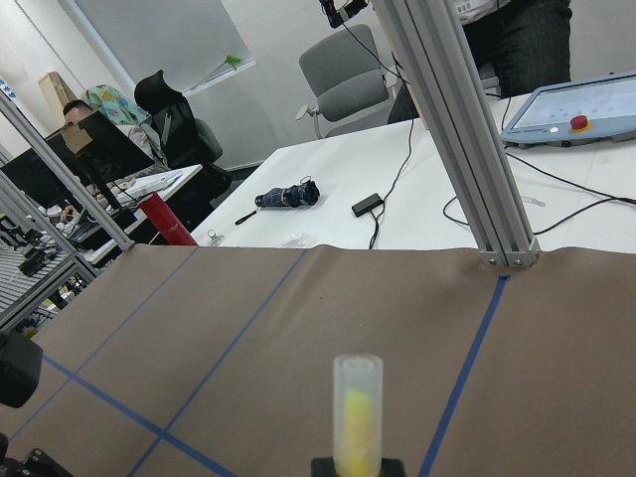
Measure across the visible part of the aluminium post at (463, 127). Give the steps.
Physical span ≈ 6.6 cm
Endpoints: (433, 141), (491, 115)
Apparent span = sqrt((491 - 433)^2 + (141 - 115)^2) = 64 px
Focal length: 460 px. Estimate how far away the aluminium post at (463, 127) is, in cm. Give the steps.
Distance from the camera = focal length * physical span / apparent span = 460 * 6.6 / 64 = 47.4 cm
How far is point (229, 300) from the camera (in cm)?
88.1
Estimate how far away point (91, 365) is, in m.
0.955
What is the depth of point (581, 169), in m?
0.837
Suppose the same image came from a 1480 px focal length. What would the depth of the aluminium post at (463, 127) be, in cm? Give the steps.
Distance from the camera = focal length * physical span / apparent span = 1480 * 6.6 / 64 = 152.6 cm
